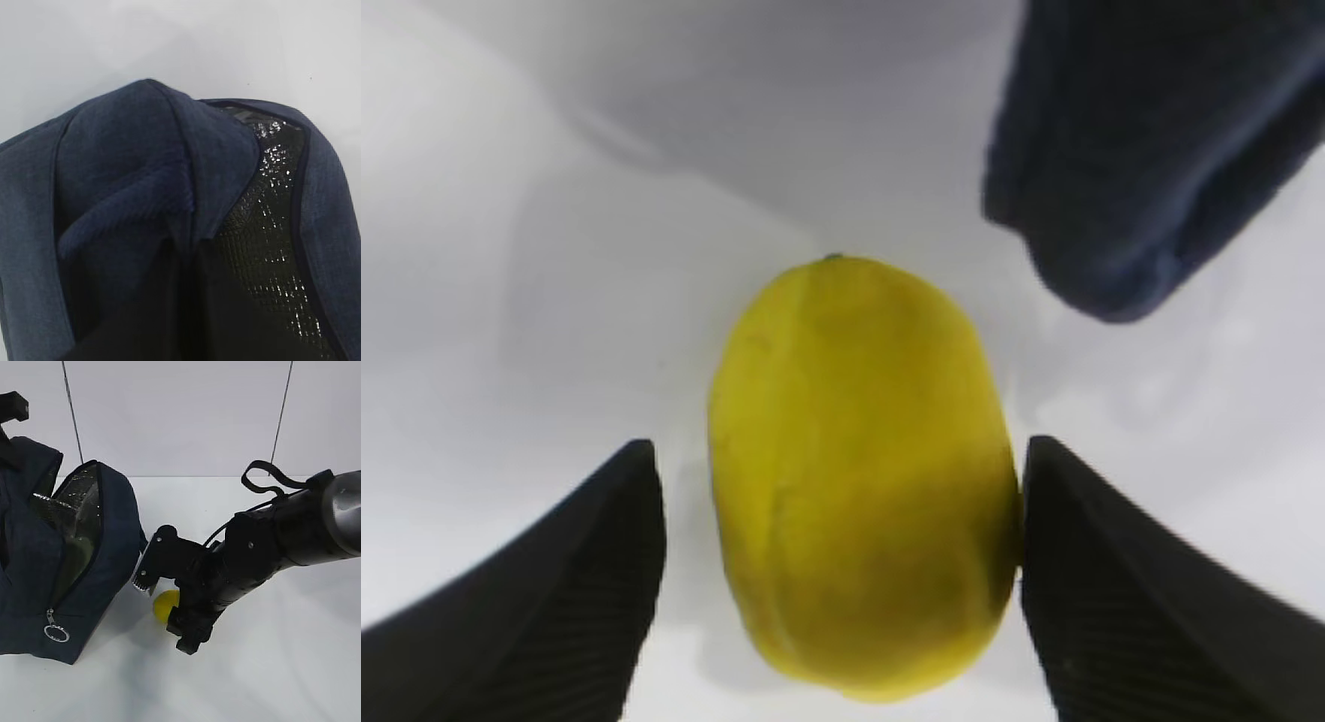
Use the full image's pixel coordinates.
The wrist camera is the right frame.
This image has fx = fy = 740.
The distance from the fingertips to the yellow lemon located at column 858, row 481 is 2 cm.
